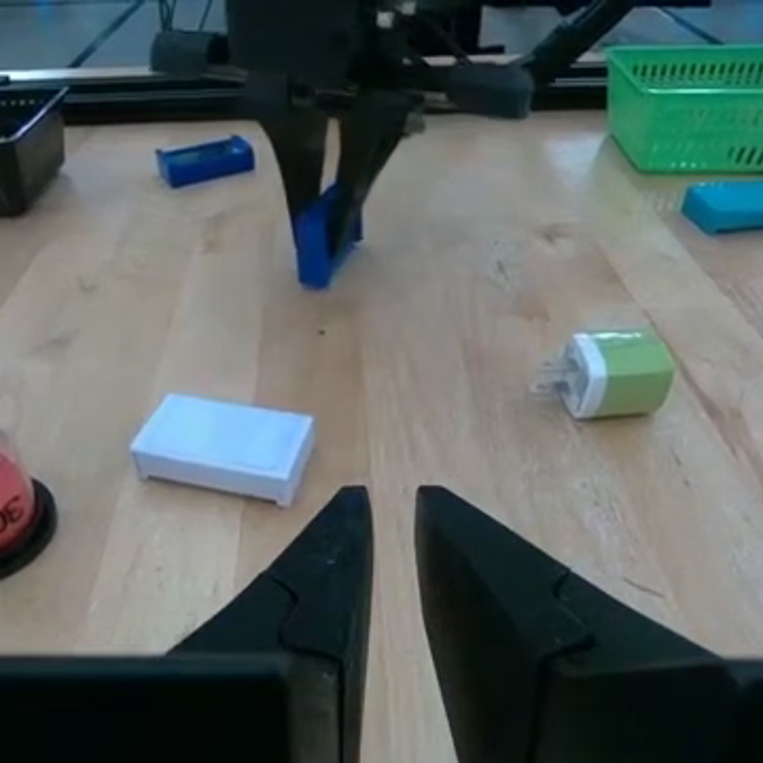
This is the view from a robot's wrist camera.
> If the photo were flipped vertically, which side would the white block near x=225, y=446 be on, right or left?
left
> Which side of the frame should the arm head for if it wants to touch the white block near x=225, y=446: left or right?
left
